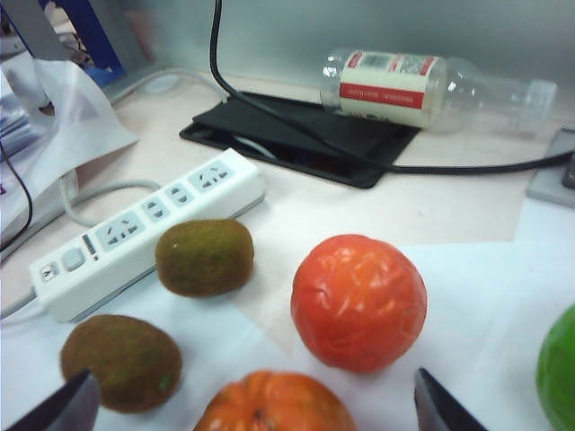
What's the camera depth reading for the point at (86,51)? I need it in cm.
69.5 cm.
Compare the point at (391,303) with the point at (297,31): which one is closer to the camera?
The point at (391,303).
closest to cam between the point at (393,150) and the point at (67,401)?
The point at (67,401).
